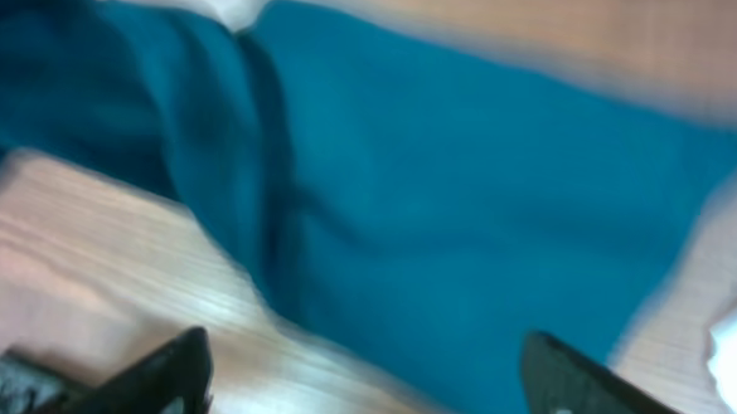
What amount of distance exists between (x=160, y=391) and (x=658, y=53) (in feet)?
1.165

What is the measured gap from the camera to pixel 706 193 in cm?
27.8

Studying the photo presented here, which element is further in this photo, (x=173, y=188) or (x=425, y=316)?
(x=173, y=188)

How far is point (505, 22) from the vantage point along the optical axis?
12.52 inches

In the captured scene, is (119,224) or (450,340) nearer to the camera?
(450,340)

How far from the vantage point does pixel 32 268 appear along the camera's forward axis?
1.636 feet

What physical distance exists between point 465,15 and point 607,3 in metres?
0.104

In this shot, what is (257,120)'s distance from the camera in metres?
0.380

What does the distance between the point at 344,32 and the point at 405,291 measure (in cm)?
23.4

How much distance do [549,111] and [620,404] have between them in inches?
11.30

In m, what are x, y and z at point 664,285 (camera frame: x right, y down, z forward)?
(0.212, 0.056, 0.287)

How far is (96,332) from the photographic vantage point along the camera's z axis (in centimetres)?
46.7

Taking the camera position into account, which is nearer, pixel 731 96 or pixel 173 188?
pixel 731 96

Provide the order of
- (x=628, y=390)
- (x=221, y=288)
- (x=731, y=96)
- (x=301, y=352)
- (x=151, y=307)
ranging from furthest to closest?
(x=151, y=307), (x=221, y=288), (x=301, y=352), (x=731, y=96), (x=628, y=390)

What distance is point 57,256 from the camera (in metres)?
0.484

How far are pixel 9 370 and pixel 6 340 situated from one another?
5.6cm

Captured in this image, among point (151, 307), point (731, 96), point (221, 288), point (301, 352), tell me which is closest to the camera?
point (731, 96)

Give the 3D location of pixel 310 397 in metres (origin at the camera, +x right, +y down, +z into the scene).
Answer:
(-0.054, 0.176, 0.381)

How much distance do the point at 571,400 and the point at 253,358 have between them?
0.376m

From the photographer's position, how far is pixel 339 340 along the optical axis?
0.370 meters

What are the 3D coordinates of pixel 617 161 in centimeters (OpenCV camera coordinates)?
(18.3, -3.3, 29.4)

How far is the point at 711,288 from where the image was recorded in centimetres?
27.8

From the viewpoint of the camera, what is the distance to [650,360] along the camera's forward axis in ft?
0.954
